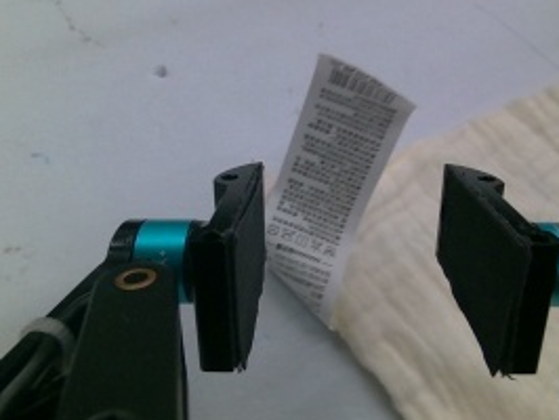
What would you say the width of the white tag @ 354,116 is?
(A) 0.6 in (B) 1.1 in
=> B
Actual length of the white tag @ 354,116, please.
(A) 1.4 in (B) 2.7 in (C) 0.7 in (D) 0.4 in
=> B
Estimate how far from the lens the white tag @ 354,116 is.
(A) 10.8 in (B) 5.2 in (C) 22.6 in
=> B
